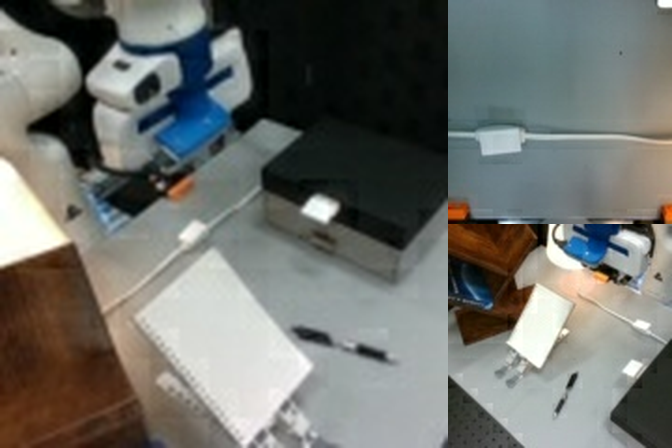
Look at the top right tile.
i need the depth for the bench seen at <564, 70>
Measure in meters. 0.32 meters.
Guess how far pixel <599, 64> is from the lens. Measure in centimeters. 31 centimeters.
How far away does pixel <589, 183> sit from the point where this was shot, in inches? 15 inches.
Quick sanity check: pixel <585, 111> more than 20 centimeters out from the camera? Yes.
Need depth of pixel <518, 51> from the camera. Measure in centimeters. 31 centimeters.
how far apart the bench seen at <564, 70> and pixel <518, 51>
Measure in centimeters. 5 centimeters.
